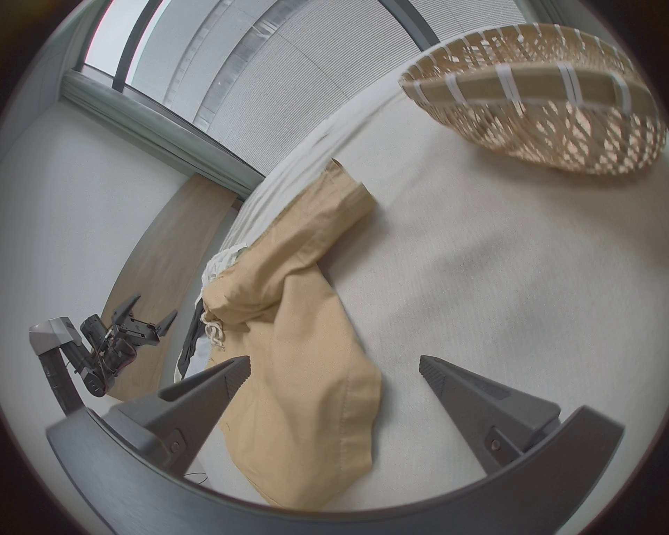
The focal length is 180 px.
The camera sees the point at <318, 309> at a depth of 15.0cm.
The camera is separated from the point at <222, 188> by 120.4cm.
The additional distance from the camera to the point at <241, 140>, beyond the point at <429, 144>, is 85.6cm.
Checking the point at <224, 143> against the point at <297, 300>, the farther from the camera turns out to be the point at <224, 143>.
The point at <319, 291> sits 16.0cm from the camera.
